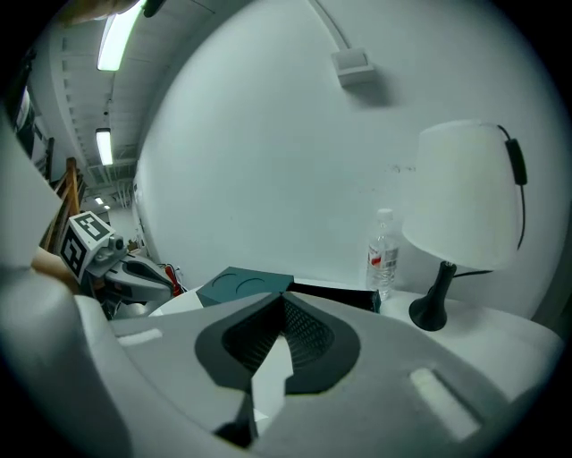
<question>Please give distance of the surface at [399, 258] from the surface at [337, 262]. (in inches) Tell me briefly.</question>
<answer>Best guess: 6.6in.</answer>
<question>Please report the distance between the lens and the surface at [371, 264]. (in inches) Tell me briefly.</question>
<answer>It's 10.6in away.</answer>
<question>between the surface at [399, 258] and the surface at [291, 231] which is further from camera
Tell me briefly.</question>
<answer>The surface at [291, 231], it's more distant.</answer>
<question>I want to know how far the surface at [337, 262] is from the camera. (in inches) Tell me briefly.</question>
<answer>It's 14.5in away.</answer>
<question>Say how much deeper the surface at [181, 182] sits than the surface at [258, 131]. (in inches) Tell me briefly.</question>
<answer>About 13.5in further away.</answer>
